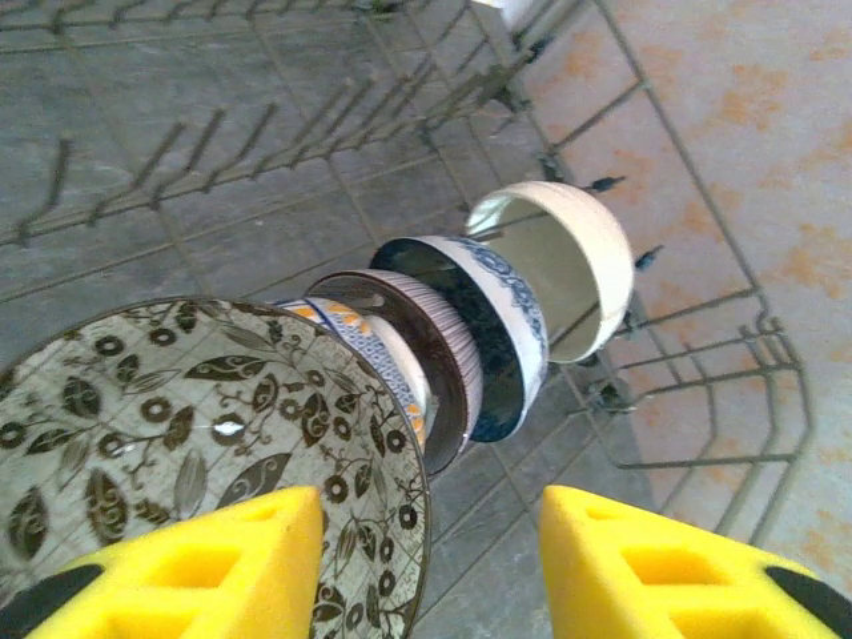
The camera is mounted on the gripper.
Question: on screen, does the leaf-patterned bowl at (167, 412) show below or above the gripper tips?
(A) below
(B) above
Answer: B

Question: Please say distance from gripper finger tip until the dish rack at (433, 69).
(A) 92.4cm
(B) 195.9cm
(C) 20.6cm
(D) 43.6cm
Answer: D

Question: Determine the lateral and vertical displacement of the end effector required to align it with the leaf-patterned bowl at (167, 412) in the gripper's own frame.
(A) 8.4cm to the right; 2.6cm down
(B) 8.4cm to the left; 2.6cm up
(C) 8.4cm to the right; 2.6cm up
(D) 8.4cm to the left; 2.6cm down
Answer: D

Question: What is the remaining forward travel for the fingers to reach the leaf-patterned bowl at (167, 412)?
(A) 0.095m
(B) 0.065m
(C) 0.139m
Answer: B

